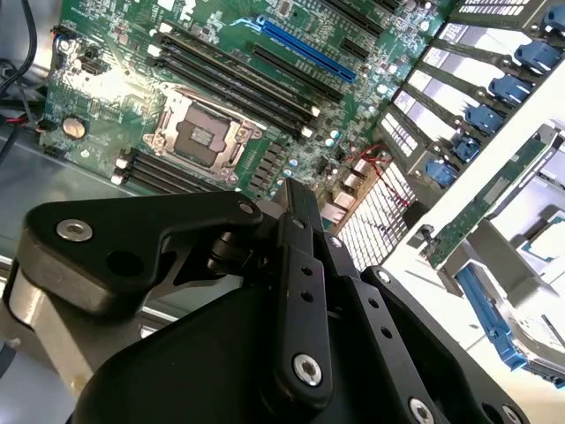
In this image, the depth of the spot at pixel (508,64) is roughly 20.4 cm.
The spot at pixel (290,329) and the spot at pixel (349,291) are 3.1 cm apart.
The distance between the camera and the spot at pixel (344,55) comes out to 30.4 cm.
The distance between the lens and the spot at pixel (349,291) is 9.4 cm.
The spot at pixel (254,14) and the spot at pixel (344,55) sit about 8.4 cm from each other.
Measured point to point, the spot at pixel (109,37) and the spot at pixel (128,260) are 30.1 cm apart.
